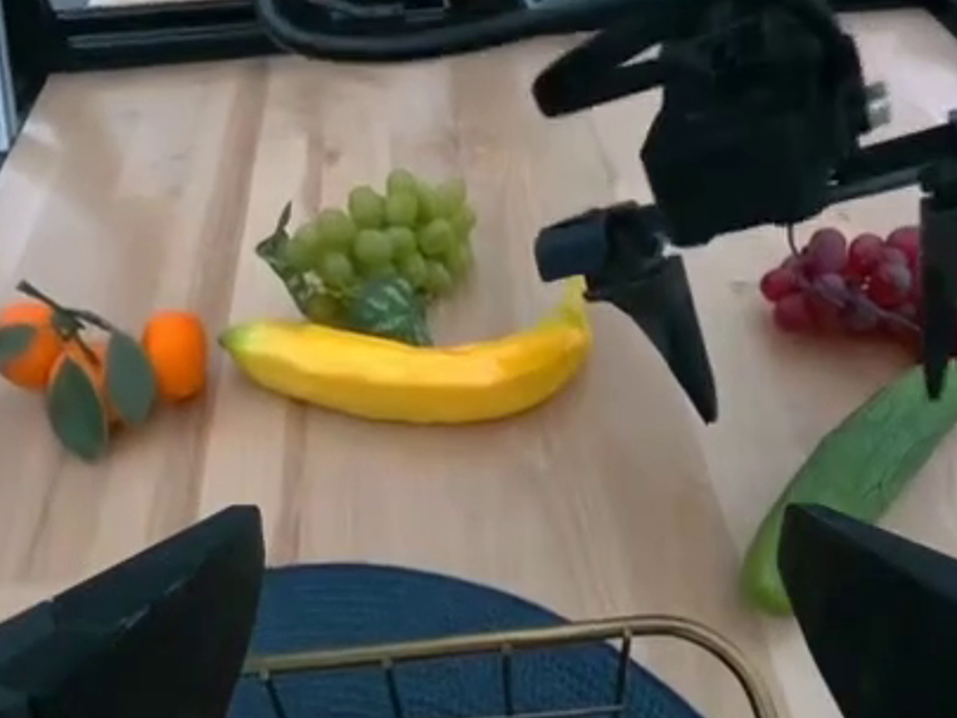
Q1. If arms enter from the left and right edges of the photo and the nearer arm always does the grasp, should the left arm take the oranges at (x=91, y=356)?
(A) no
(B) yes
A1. (B) yes

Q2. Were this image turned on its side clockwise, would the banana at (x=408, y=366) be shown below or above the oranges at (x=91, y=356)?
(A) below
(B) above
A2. (A) below

